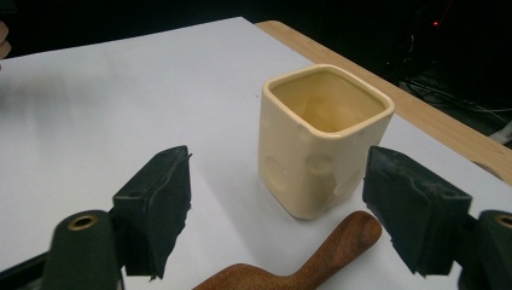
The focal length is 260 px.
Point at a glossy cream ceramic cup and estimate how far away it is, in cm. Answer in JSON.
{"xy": [326, 114], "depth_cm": 25.1}
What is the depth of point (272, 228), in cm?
23.8
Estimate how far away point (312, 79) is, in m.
0.236
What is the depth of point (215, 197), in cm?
26.1
